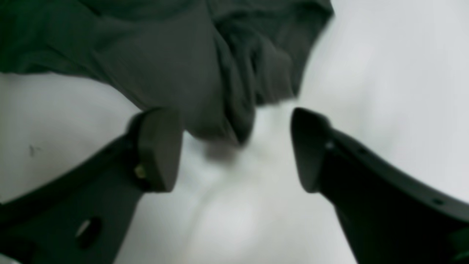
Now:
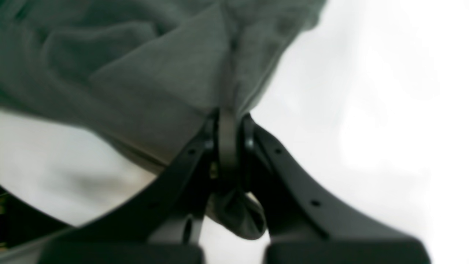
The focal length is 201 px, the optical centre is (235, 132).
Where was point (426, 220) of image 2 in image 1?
out of view
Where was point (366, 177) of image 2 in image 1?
out of view
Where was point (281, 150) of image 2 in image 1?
on the gripper
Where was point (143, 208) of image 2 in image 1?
on the gripper
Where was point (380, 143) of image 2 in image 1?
out of view
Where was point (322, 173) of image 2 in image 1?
out of view
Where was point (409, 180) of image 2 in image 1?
out of view
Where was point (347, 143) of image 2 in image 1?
out of view
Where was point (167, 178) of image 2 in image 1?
on the gripper
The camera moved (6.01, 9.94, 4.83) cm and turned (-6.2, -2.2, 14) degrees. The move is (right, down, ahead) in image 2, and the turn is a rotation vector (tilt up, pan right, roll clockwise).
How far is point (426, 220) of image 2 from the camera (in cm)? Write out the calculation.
Match in image 1: out of view, so can't triangulate
Estimated depth ≈ 17.3 cm
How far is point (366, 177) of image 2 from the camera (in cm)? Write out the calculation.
Match in image 1: out of view, so can't triangulate
Estimated depth ≈ 18.1 cm
